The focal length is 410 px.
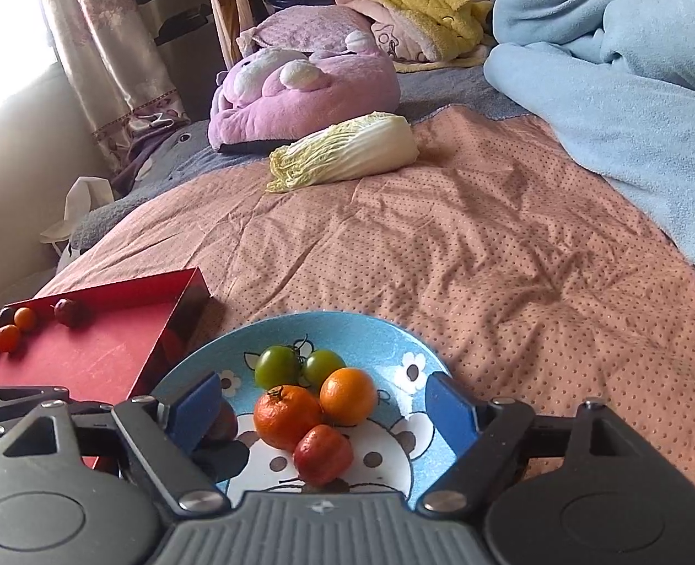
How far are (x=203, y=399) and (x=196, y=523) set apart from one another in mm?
68

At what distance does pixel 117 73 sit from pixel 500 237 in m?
1.641

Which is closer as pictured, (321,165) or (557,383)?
(557,383)

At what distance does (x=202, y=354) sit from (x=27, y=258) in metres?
1.373

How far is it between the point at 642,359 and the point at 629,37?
1.337 ft

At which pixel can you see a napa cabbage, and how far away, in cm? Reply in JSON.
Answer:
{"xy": [346, 156], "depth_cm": 50.6}

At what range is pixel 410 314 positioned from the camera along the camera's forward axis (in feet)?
1.008

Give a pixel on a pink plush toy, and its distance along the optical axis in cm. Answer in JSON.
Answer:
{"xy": [302, 97], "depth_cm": 59.9}

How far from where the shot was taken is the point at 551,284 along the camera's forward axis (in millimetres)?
296

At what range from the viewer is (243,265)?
41.7cm

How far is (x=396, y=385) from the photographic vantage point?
0.259m

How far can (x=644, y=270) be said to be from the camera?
27.3cm

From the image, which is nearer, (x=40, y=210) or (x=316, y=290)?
(x=316, y=290)

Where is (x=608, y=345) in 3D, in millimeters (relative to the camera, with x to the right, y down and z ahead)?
(162, 38, 216)

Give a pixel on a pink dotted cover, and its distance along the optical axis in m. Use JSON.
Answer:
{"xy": [490, 245], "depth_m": 0.338}

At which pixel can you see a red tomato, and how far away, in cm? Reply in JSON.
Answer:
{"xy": [323, 453], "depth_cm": 20.4}

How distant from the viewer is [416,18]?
102.0 cm

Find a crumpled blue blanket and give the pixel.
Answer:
[656, 74]

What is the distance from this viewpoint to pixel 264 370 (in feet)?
0.880

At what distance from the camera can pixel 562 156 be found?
0.443 metres

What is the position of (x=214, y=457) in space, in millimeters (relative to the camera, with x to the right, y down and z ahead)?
(-60, 80, 168)

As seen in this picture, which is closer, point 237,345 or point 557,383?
point 557,383
